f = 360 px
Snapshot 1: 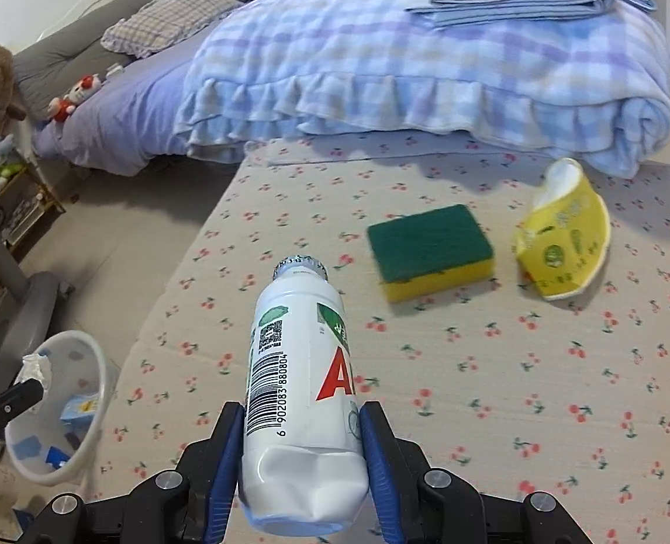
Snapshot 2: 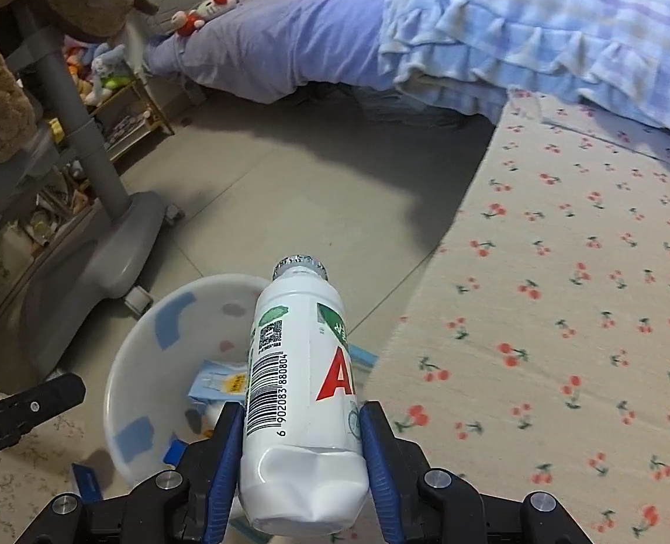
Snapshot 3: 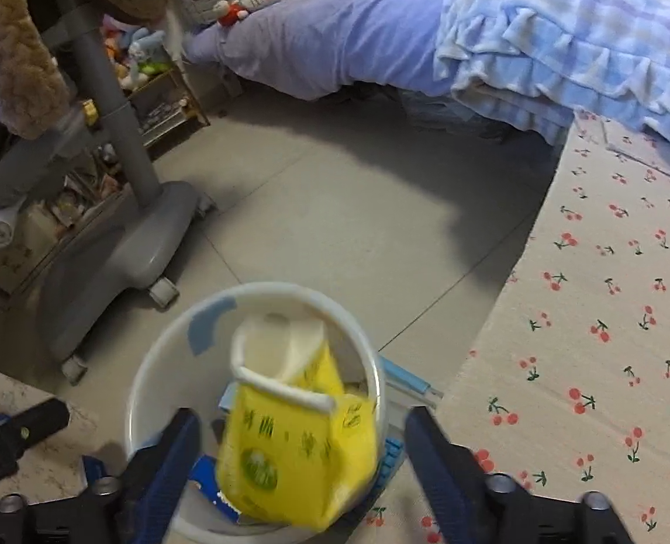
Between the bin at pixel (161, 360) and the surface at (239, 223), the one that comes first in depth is the bin at pixel (161, 360).
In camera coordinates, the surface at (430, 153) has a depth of 32 inches.
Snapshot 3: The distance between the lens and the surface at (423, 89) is 23 inches.
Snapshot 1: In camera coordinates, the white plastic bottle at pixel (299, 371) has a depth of 4 inches.
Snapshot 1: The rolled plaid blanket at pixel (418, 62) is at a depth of 12 inches.
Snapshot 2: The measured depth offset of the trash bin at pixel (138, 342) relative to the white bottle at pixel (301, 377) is 6 inches.
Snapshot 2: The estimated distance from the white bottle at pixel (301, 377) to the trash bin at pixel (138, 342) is 9 inches.
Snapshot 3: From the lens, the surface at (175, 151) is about 53 inches away.
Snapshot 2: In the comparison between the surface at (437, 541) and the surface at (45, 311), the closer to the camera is the surface at (437, 541).
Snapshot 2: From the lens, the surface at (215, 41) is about 35 inches away.
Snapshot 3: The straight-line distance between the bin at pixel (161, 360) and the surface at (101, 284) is 25 inches.
